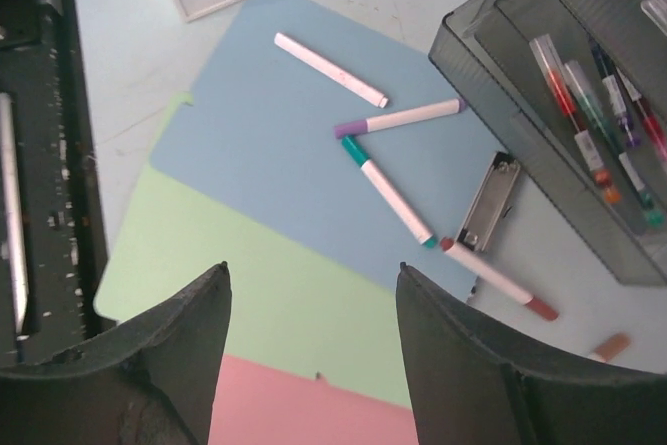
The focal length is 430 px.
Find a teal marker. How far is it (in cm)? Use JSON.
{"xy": [421, 232], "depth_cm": 36.7}
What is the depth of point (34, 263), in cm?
38.6
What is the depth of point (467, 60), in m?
0.310
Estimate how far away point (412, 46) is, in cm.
41.5
